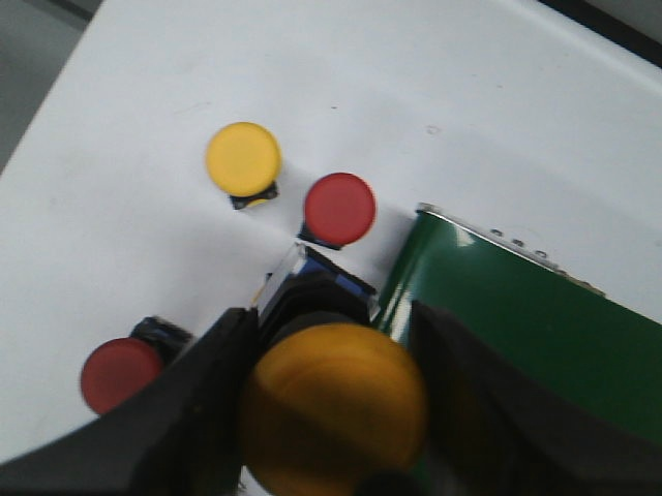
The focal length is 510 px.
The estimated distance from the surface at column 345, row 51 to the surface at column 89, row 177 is 186 mm.
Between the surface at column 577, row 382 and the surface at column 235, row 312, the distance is 228 mm.
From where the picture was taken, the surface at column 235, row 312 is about 119 mm away.
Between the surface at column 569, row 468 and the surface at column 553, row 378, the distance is 237 mm.
